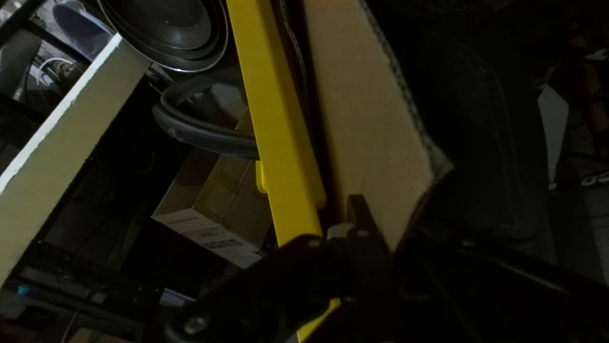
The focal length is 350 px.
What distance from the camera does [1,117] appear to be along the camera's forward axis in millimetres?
898

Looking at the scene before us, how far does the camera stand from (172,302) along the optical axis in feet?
6.70

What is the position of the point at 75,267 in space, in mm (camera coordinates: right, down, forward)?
(-830, 338, 1252)

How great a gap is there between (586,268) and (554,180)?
772 mm

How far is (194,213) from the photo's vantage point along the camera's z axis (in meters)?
1.42

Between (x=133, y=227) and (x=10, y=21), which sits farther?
(x=133, y=227)

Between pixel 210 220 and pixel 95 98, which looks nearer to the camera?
pixel 95 98

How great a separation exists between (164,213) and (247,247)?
402mm

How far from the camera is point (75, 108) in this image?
80.3 centimetres

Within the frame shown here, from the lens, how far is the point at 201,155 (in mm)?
1756

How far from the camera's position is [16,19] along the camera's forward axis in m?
1.24

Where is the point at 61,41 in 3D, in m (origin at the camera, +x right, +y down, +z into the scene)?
(-0.907, -0.489, 1.291)

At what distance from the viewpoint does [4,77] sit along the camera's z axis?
1343 millimetres

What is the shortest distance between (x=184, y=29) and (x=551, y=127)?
83.6 centimetres

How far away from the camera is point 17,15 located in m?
1.24

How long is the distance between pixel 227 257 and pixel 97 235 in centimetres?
72.1

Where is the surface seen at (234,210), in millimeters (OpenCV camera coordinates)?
(-322, 165, 1548)

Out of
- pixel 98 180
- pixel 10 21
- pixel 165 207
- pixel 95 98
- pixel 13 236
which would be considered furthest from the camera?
pixel 98 180

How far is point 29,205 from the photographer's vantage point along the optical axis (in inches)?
27.46

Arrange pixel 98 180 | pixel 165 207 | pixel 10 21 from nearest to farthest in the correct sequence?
pixel 10 21
pixel 165 207
pixel 98 180

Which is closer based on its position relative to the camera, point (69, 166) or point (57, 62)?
point (69, 166)

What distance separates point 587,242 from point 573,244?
0.04 meters

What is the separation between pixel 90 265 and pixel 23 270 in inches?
7.78
